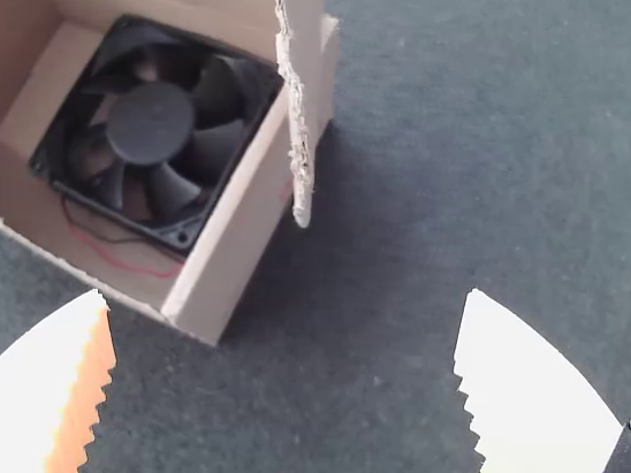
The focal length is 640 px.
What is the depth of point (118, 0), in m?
0.291
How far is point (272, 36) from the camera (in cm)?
26.9
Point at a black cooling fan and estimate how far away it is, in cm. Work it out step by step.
Location: (144, 144)
Edge pixels: (104, 214), (203, 38)
Size in pixels = sqrt((203 - 104)^2 + (214 - 38)^2) = 202 px
True size: about 9.5 cm
Depth = focal length * true size / size in pixels = 640 * 9.5 / 202 = 30.1 cm
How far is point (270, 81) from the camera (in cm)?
28.5
